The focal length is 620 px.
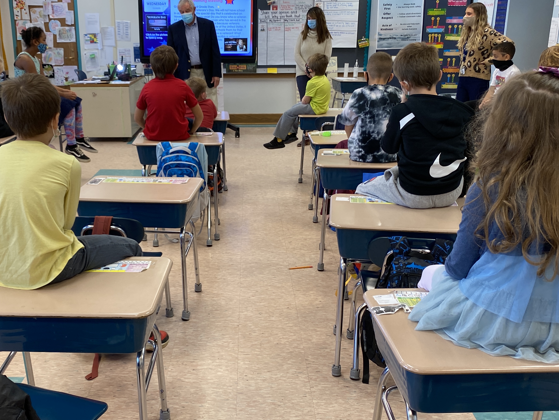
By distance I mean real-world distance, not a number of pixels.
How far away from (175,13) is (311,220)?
15.2 ft

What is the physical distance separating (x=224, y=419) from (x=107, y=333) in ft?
2.62

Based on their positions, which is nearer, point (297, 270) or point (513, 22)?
point (297, 270)

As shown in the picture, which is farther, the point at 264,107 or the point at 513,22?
the point at 264,107

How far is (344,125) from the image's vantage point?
501cm

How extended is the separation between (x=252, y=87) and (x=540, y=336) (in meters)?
7.82

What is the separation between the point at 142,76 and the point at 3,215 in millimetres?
7239

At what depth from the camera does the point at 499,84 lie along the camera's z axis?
482 cm

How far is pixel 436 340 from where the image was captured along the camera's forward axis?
153 centimetres

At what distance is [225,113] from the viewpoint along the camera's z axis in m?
5.37

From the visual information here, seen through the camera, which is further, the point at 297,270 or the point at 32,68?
the point at 32,68

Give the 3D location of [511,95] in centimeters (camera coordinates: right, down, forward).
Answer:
(52, -25, 146)

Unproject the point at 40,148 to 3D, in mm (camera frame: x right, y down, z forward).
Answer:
(-739, -192, 1880)

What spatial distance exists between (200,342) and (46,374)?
70cm

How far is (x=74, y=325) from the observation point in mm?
1651

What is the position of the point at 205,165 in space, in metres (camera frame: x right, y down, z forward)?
(-0.47, -0.27, 3.90)

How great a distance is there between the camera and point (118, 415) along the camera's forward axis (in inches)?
88.5

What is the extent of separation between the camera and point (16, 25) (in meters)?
8.55

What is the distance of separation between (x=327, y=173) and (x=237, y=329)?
102cm

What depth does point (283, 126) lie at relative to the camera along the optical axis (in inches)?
236

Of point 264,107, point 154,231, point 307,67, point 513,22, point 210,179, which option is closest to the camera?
point 154,231

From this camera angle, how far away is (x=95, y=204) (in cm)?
280

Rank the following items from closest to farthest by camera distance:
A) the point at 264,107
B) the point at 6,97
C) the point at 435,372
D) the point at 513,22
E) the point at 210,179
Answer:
the point at 435,372 → the point at 6,97 → the point at 210,179 → the point at 513,22 → the point at 264,107
